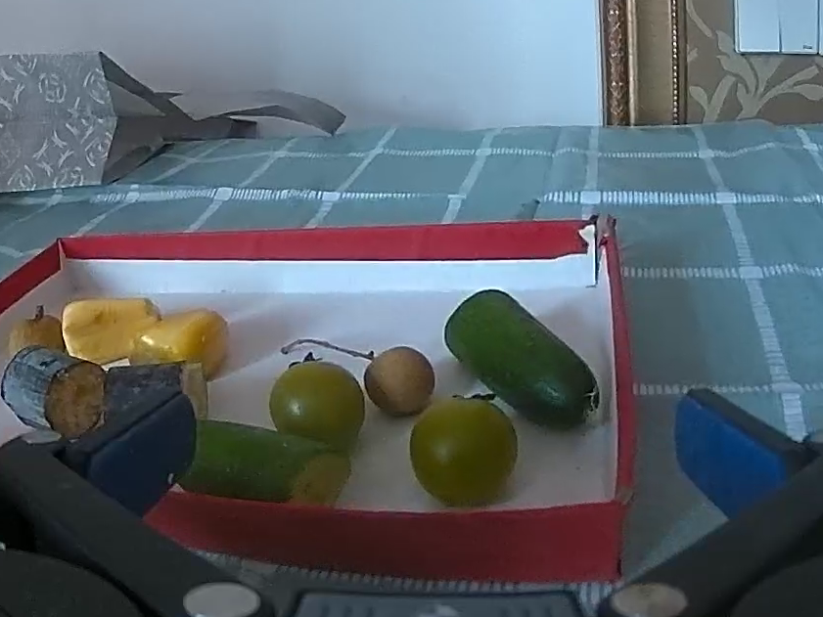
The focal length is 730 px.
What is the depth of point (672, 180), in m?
0.499
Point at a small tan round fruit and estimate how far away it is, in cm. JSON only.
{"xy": [399, 379], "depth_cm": 27.2}
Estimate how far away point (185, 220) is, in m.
0.508
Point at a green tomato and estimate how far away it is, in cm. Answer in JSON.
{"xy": [318, 401], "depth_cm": 25.1}
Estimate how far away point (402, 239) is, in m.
0.370
